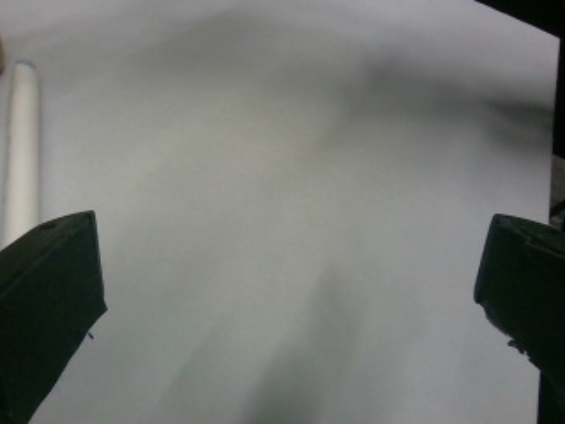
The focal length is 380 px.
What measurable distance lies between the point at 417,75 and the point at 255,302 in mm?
244

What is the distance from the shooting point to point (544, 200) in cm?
24.6

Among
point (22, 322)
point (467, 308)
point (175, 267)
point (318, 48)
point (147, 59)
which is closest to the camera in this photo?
point (22, 322)

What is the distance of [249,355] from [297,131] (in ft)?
0.448

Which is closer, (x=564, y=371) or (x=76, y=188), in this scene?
(x=564, y=371)

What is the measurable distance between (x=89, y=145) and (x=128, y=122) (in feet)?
0.085

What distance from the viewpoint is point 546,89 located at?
0.351 m

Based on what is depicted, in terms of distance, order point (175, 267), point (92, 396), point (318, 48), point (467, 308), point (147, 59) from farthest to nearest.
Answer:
point (318, 48), point (147, 59), point (467, 308), point (175, 267), point (92, 396)

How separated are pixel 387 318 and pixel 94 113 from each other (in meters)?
0.177

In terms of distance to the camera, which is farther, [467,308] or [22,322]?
[467,308]

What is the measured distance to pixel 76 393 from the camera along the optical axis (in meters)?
0.117

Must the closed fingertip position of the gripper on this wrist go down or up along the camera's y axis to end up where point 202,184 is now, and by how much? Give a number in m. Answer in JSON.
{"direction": "up", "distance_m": 0.021}

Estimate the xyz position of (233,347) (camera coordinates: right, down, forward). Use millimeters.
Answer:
(-18, 50, 140)

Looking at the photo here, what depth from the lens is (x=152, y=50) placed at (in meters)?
0.248

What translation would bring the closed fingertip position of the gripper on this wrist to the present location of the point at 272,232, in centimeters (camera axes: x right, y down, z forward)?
(-0.5, 0.2, 6.4)

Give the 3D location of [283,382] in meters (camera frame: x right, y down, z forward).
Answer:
(0.000, 0.061, 0.137)

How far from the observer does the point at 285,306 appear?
156mm

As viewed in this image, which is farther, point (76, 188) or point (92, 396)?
point (76, 188)

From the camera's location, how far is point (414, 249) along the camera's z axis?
193mm

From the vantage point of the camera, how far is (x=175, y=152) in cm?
19.4

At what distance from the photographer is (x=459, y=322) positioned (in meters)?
0.173

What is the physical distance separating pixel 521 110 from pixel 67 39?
13.21 inches

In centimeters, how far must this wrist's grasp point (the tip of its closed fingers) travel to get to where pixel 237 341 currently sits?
5.2

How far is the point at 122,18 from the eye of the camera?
264 millimetres

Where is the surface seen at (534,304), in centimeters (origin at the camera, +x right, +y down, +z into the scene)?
(4.7, 1.7, 7.5)

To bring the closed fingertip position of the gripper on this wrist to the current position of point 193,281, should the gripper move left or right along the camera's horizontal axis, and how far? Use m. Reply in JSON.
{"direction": "left", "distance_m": 0.037}

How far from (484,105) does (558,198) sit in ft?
3.631
